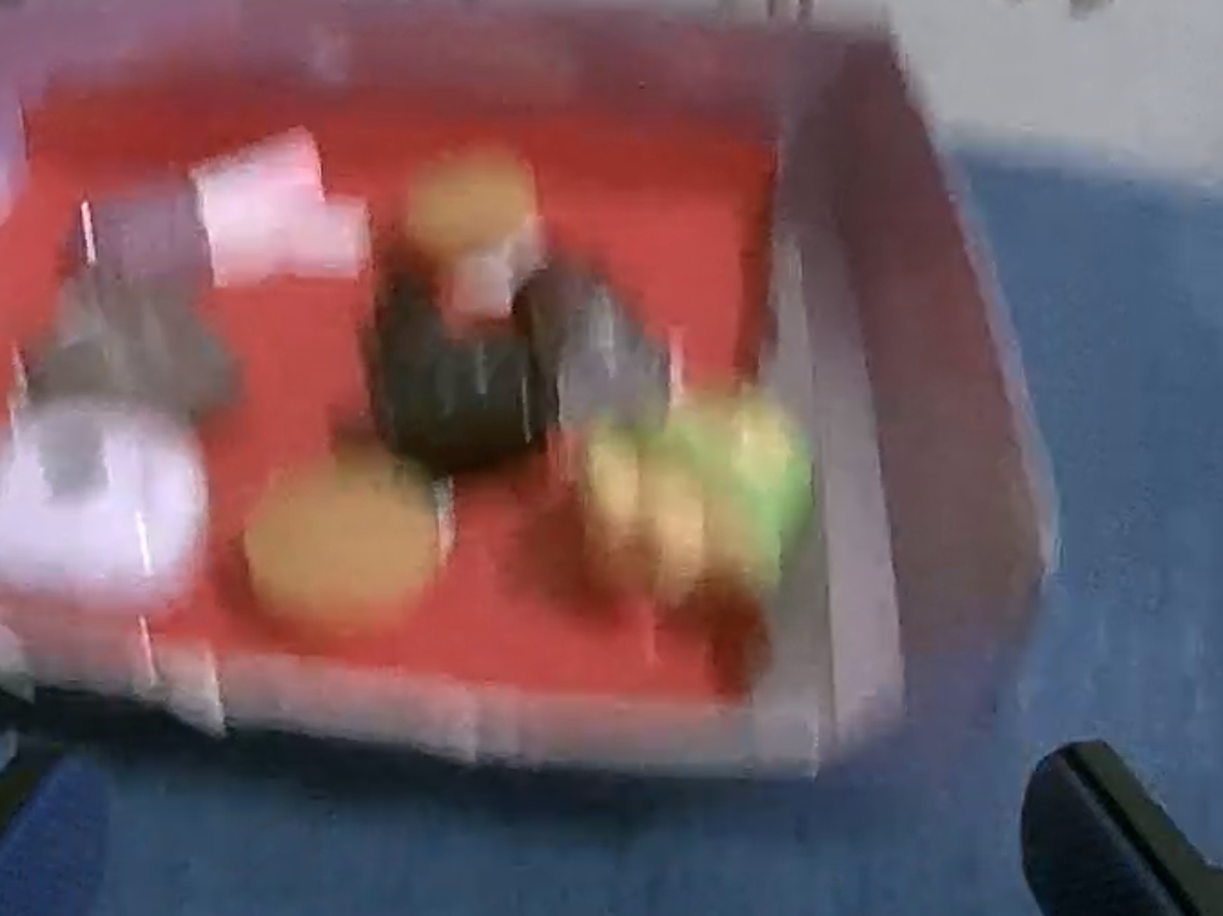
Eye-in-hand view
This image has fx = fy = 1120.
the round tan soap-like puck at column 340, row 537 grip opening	38 mm
